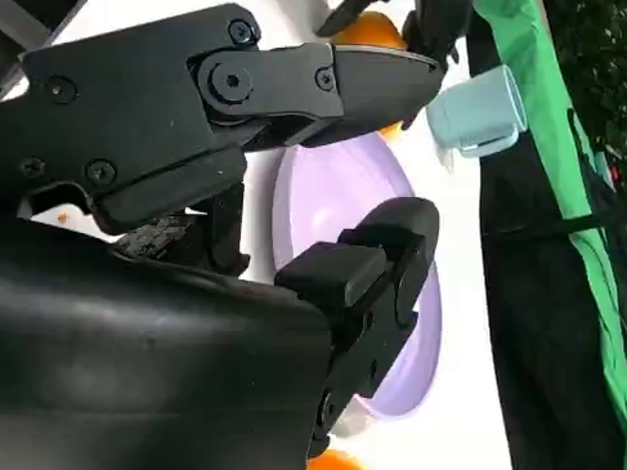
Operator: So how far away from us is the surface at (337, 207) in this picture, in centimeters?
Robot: Roughly 31.8cm
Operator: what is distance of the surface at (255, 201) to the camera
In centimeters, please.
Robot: Roughly 26.5cm
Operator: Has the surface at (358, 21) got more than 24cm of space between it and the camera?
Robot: Yes
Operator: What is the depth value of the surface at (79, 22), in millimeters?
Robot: Roughly 201mm
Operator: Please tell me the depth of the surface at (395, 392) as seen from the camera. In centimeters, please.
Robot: Roughly 30.8cm
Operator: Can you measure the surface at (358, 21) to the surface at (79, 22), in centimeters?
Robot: Roughly 19.8cm
